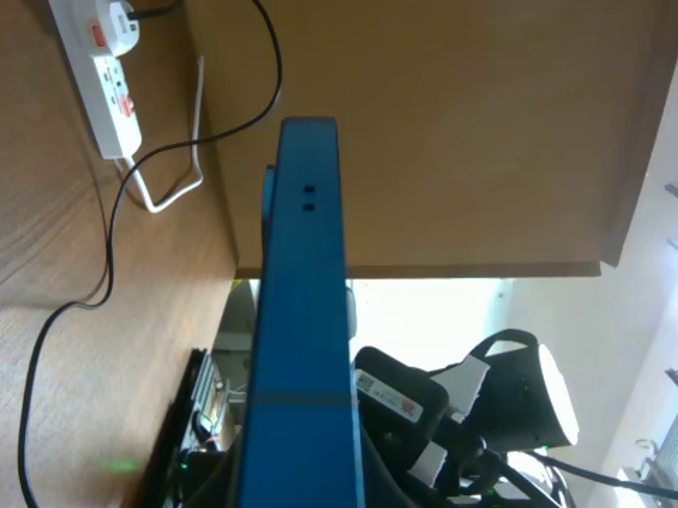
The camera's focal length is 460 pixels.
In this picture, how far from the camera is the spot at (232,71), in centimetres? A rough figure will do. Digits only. 80
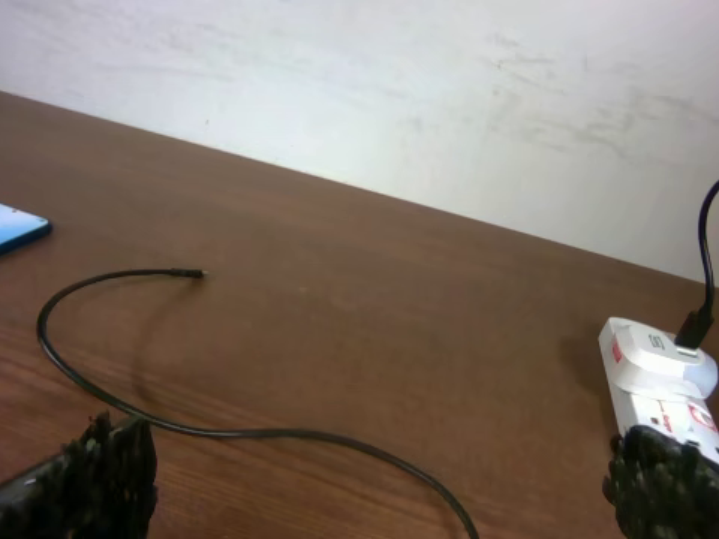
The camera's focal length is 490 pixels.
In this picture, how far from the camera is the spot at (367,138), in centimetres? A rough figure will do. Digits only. 60
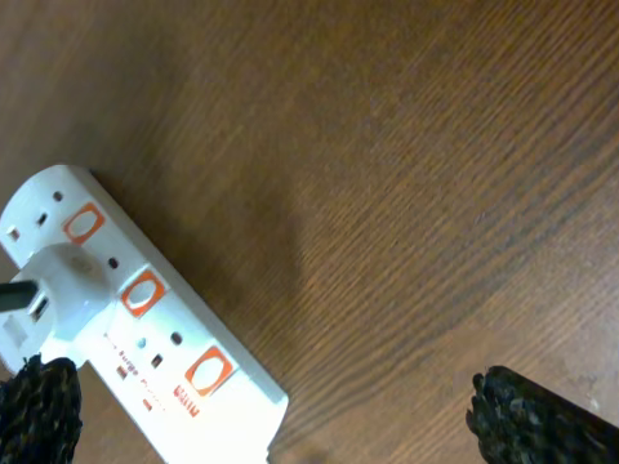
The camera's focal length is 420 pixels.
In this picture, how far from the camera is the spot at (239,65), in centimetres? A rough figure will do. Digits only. 23
